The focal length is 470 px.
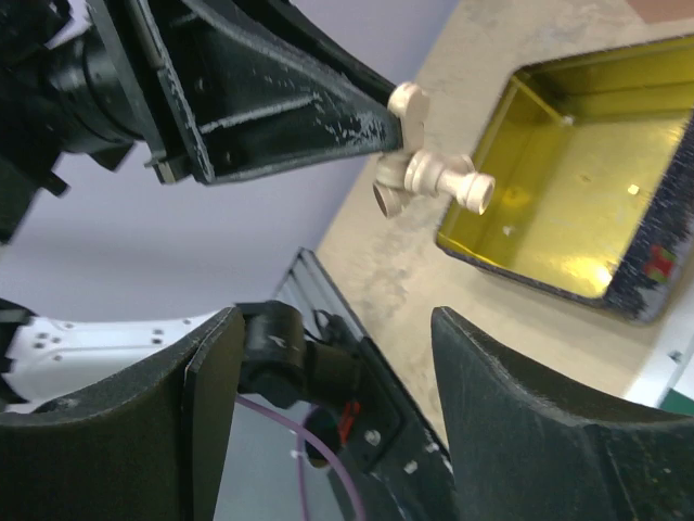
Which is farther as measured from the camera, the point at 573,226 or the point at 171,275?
the point at 171,275

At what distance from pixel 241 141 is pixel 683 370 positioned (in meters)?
0.268

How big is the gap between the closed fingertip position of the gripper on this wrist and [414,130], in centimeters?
7.6

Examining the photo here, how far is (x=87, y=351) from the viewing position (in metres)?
0.410

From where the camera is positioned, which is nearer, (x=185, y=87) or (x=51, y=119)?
(x=185, y=87)

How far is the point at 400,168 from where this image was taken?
182 millimetres

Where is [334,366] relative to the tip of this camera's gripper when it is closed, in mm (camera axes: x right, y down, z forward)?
(-10, 89, 325)

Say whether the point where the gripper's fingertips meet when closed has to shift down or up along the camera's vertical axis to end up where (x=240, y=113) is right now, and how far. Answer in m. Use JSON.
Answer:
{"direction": "up", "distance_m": 0.076}

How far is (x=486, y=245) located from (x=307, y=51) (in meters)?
0.281

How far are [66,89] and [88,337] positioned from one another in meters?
0.271

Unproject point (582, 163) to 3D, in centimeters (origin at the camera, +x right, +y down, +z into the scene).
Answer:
(18.5, -7.6, 37.1)

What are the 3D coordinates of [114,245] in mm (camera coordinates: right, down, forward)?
(-324, -20, 649)

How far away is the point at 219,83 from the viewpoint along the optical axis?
0.606ft

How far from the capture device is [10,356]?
0.401 metres

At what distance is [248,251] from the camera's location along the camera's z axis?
2.364ft

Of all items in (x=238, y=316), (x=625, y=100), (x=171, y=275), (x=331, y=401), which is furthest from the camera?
(x=171, y=275)

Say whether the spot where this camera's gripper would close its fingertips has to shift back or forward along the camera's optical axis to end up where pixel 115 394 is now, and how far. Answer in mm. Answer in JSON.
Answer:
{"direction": "back", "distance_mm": 70}

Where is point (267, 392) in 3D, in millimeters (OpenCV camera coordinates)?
(-74, 122, 432)

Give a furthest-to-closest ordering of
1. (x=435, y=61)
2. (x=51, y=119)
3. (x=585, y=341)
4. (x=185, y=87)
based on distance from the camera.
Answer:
(x=435, y=61), (x=585, y=341), (x=51, y=119), (x=185, y=87)

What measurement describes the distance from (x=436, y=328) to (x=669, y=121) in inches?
11.42

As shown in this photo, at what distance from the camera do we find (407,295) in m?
0.501

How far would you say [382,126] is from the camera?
169 mm

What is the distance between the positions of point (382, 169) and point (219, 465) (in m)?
0.120

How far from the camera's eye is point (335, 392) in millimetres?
474

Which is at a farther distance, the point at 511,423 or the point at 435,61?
the point at 435,61

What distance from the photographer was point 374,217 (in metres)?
0.616

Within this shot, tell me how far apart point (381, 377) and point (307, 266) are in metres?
0.288
